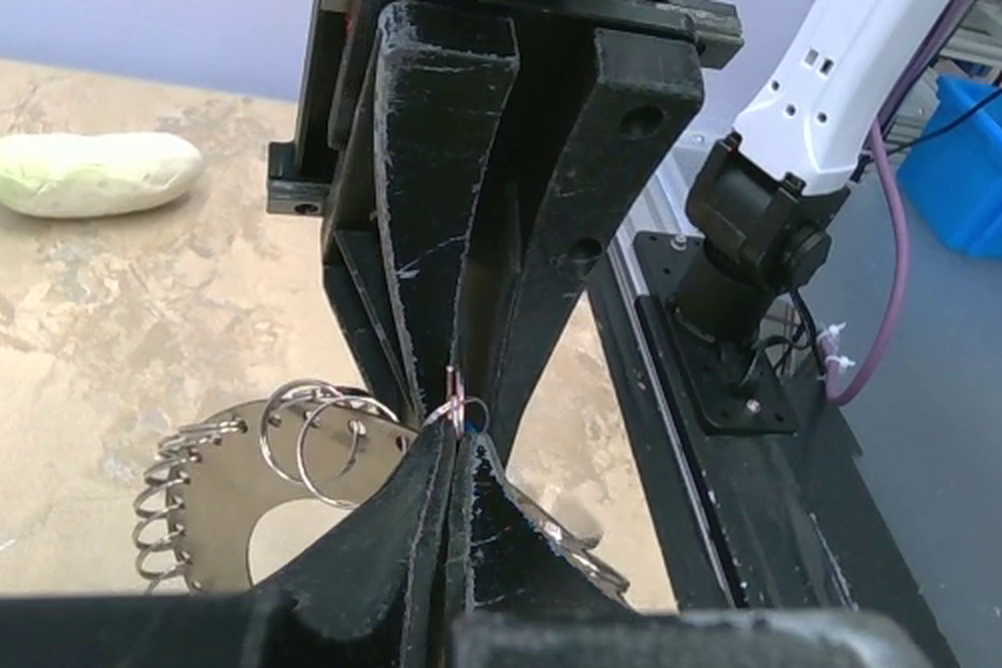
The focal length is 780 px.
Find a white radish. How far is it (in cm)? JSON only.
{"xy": [51, 177], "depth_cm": 46.5}
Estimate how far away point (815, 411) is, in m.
0.534
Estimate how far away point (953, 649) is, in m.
0.420
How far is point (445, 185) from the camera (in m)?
0.140
